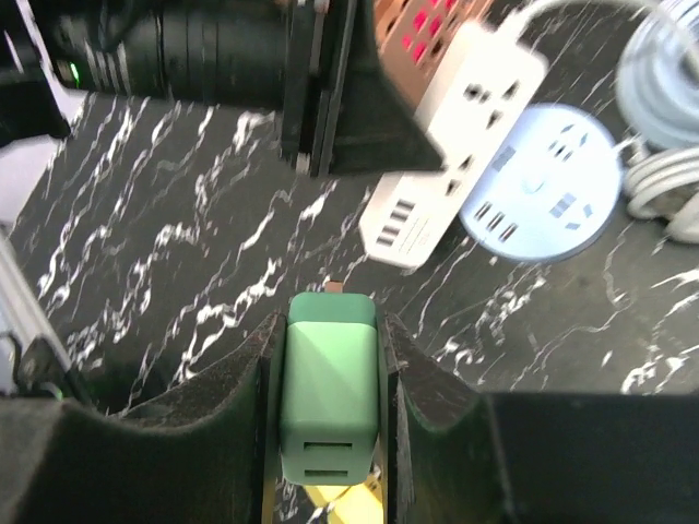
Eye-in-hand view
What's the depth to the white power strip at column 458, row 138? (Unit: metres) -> Its depth is about 0.282 m.
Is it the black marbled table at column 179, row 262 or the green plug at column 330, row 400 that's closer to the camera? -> That would be the green plug.
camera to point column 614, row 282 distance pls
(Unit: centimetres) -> Looks like 31.9 cm.
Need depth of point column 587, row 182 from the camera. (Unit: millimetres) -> The depth is 306 mm.
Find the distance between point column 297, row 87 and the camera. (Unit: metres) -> Somewhere near 0.226 m.
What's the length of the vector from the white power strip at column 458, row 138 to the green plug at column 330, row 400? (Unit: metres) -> Close to 0.207 m.
